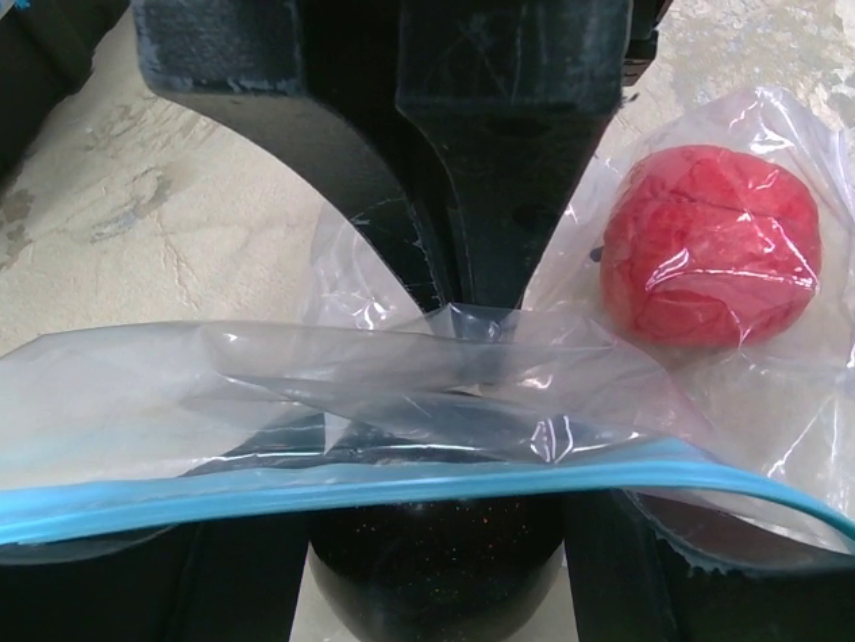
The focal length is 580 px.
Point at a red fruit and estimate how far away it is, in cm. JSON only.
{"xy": [712, 246], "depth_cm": 17.3}
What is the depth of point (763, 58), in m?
0.284
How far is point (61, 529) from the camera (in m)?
0.073
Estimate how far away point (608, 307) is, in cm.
19.9
